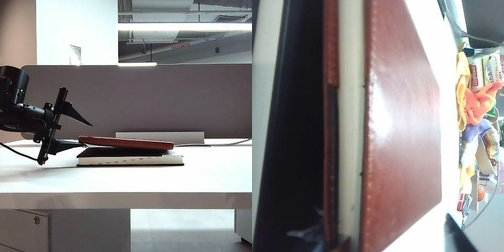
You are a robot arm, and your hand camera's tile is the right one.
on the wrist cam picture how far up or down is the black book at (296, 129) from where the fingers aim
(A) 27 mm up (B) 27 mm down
A
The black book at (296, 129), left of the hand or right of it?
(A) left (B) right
A
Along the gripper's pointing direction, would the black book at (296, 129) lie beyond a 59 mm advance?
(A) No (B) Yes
A
